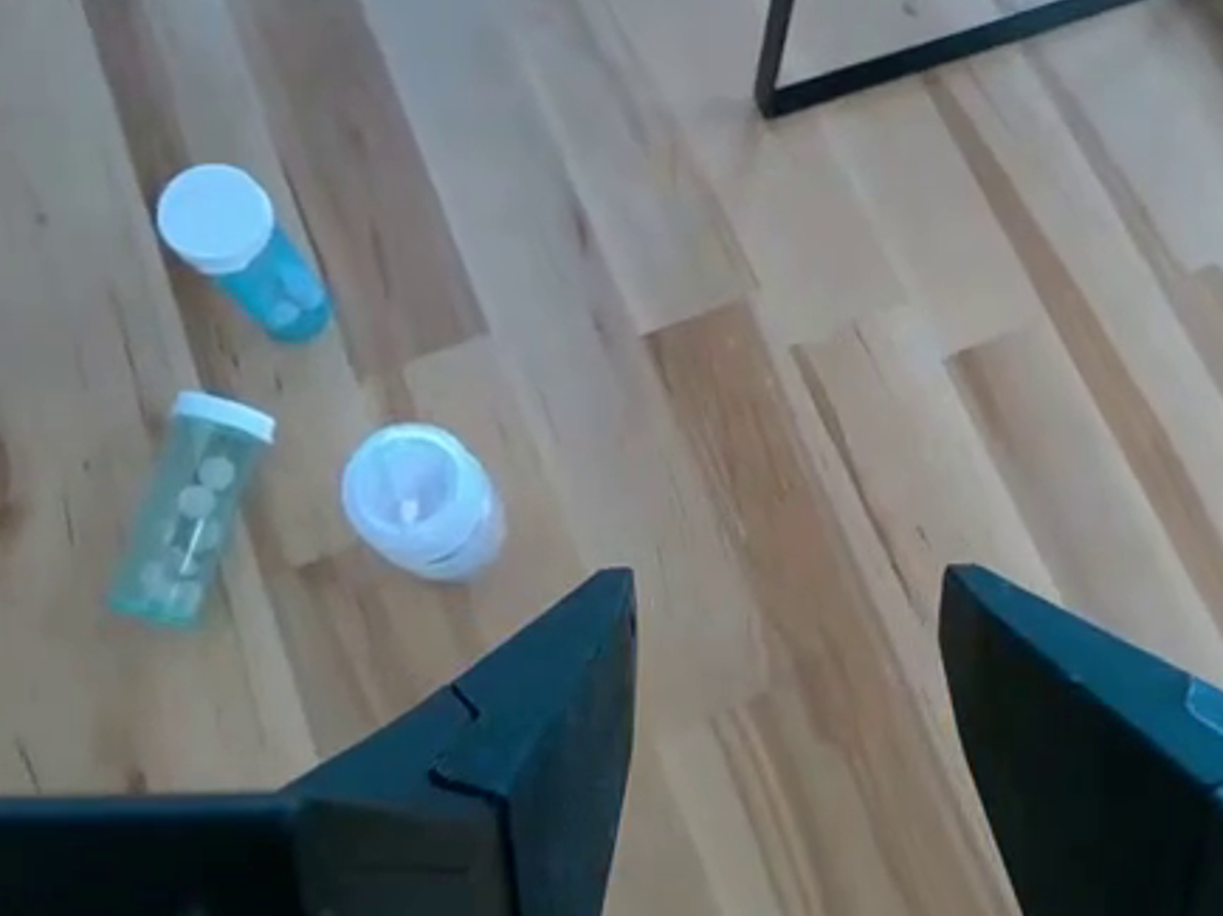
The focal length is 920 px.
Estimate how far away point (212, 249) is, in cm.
22.8
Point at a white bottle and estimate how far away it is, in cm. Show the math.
Pixel: (421, 500)
Opposite edges: (380, 551), (473, 457)
Size in the image = sqrt((473 - 380)**2 + (551 - 457)**2) = 132 px
Real size ~ 3.1 cm
Depth = focal length * real size / size in the image = 920 * 3.1 / 132 = 21.6 cm
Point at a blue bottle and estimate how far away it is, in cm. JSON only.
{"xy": [212, 215], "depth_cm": 23.0}
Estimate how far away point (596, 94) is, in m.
0.32
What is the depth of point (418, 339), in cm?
29.0
